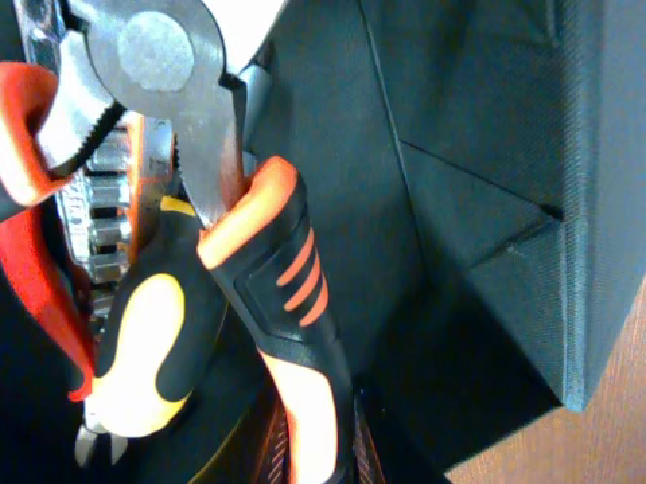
* **camera depth of the spot at pixel (541,31) (meters):** 0.08
* **the spot at pixel (37,164) depth value (meters):** 0.07
* **distance between the spot at pixel (444,245) and the spot at pixel (541,31) (meters):** 0.10
